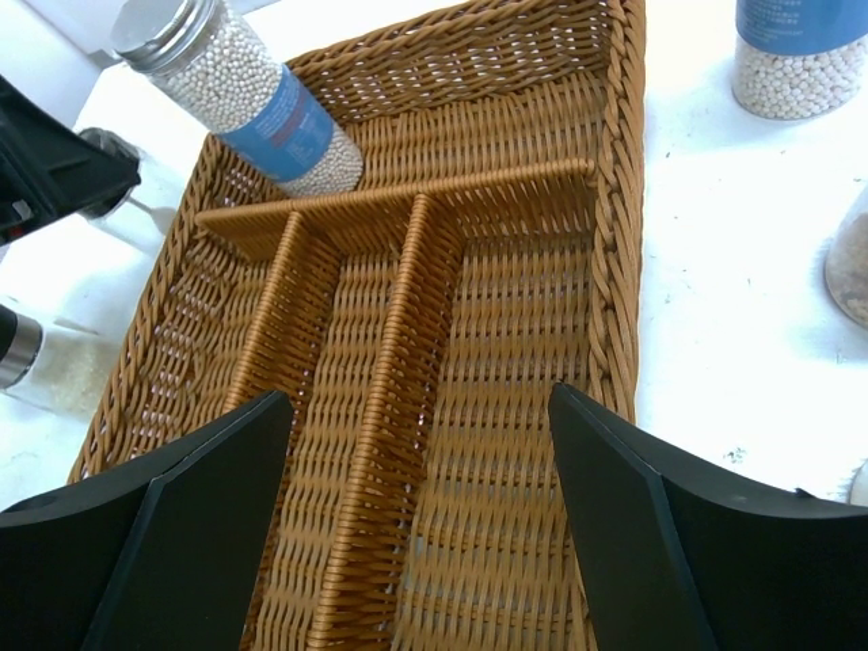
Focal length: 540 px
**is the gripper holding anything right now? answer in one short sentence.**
no, the gripper's jaws are open and empty.

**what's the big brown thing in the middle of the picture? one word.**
basket

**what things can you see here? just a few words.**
wicker basket, jars and bottles, white table, black gripper

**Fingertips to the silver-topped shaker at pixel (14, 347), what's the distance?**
31.9 cm.

